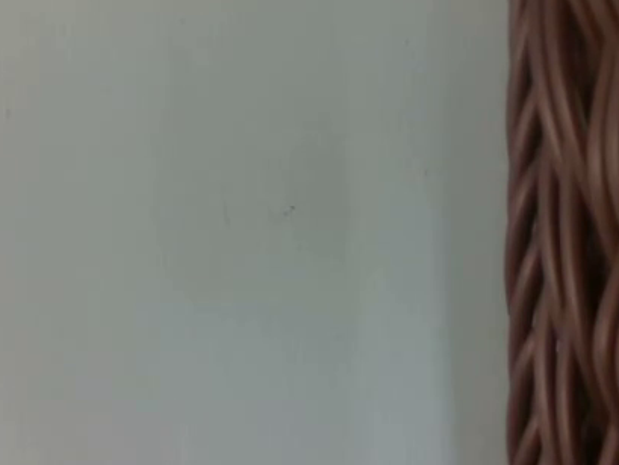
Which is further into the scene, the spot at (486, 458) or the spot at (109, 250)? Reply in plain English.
The spot at (486, 458) is further away.
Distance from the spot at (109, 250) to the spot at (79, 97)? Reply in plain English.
Somewhere around 37 mm.
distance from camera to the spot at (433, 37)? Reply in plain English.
Its depth is about 256 mm.
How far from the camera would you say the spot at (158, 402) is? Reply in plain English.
Around 231 mm.
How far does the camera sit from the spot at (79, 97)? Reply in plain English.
Close to 220 mm.
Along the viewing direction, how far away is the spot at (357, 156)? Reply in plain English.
Estimated at 249 mm.
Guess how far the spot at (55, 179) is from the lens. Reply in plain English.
That's 218 mm.
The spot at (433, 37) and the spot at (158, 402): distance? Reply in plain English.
121 mm
